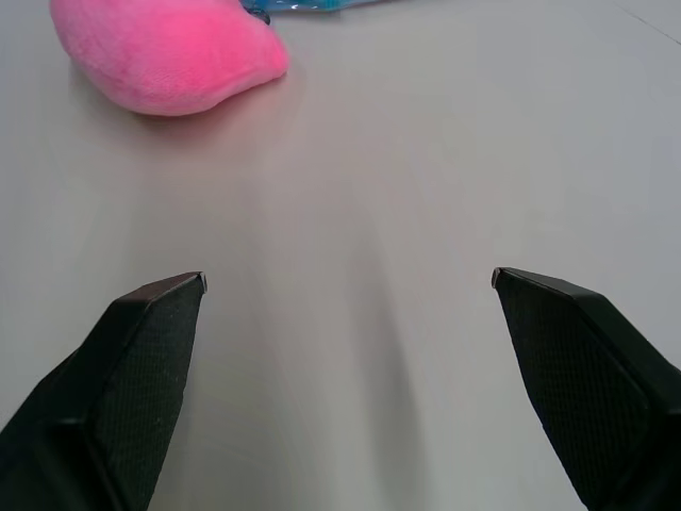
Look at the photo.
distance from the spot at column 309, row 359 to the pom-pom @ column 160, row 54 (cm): 13.1
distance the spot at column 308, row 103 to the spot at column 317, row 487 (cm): 18.0
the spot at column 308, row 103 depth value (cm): 22.4
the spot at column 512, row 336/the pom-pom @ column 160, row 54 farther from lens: pom-pom @ column 160, row 54
